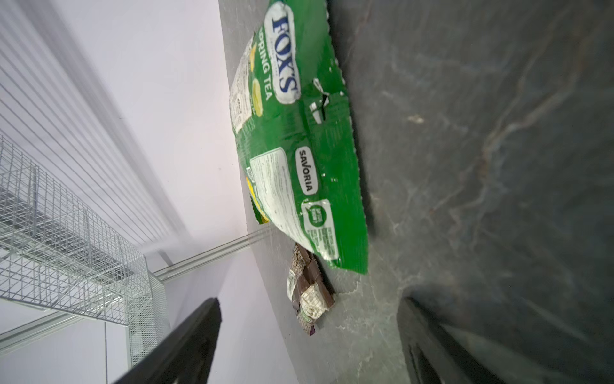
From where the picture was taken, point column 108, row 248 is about 50.6 cm away.
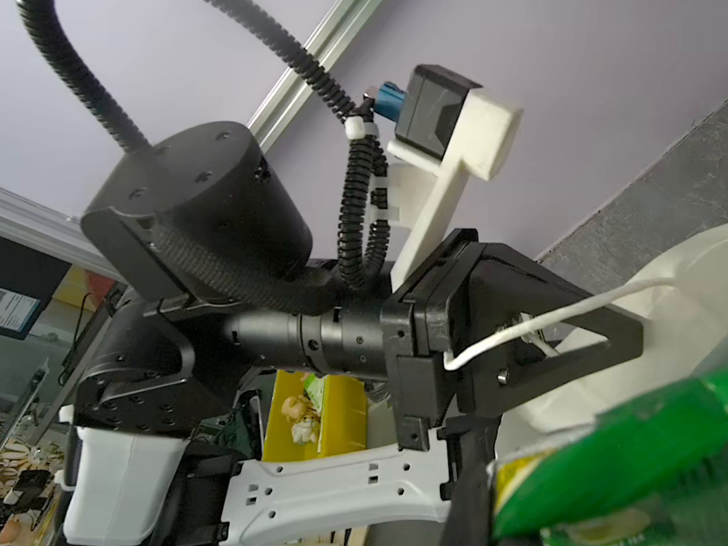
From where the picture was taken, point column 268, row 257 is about 21.6 cm away.
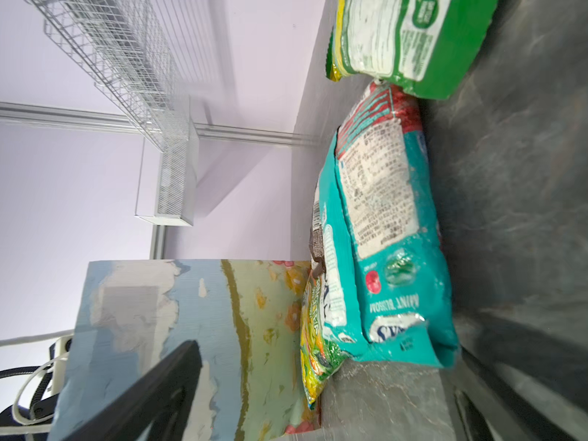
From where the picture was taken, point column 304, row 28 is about 44.5 cm away.
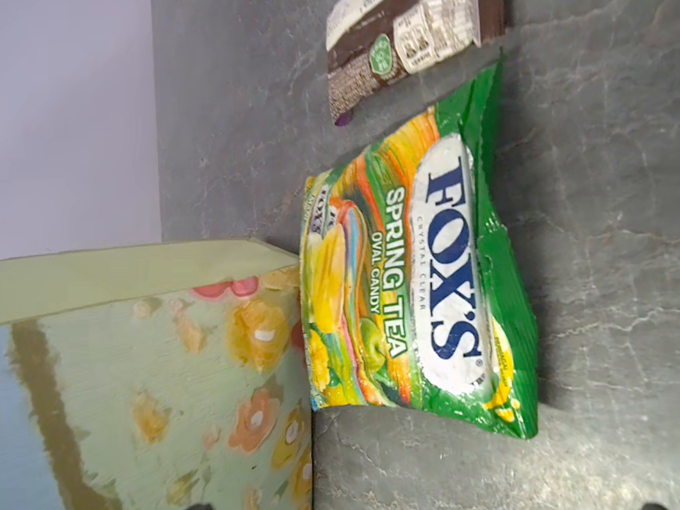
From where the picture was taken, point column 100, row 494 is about 20.9 cm away.
